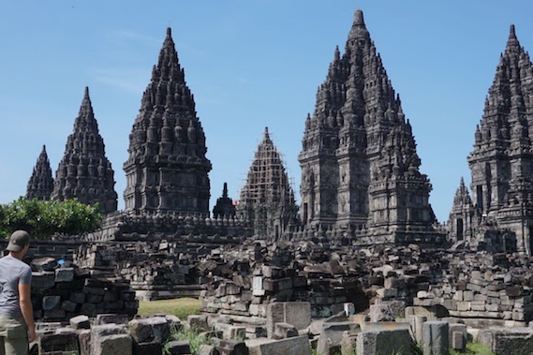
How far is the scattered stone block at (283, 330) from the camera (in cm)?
893.8
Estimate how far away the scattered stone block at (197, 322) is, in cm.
1075.0
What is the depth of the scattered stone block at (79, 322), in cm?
927.3
